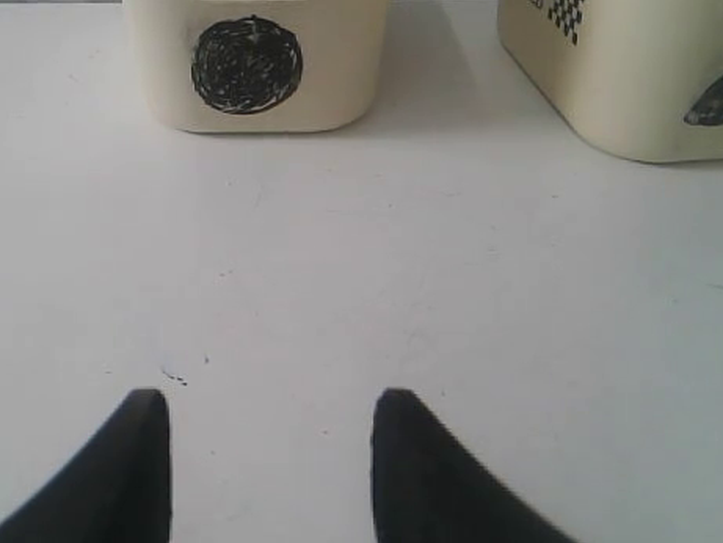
- lateral correction for the circle bin at <226, 65>: Left.
- gripper-frame up/down to the circle bin at <226, 65>: Up: 0.007 metres.
- tool tip to the circle bin at <226, 65> along axis: 0.367 metres.
